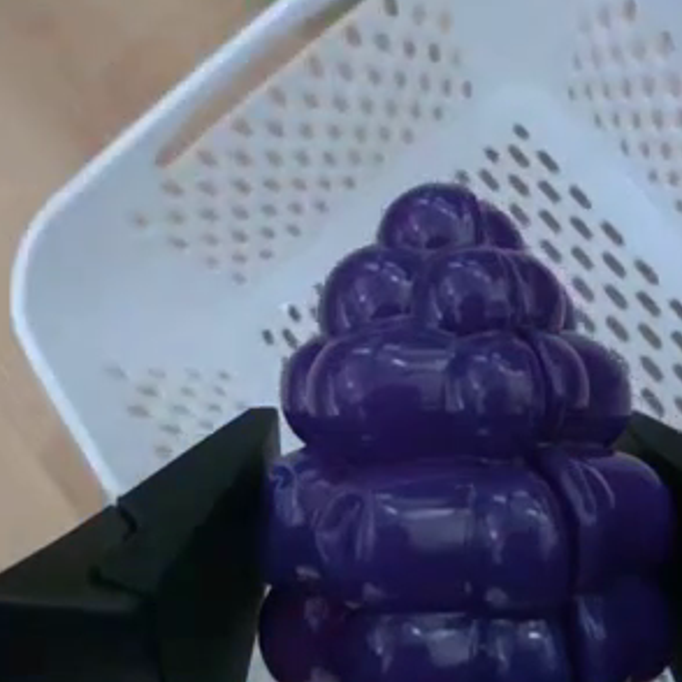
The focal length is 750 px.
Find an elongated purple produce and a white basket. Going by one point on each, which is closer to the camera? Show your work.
Elongated purple produce: at (469, 532), depth ≈ 6.6 cm
White basket: at (537, 66), depth ≈ 21.1 cm
Depths: 6.6 < 21.1
Closer: elongated purple produce
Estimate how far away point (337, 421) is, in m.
0.074
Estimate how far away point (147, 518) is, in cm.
7.2
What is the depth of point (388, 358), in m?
0.075
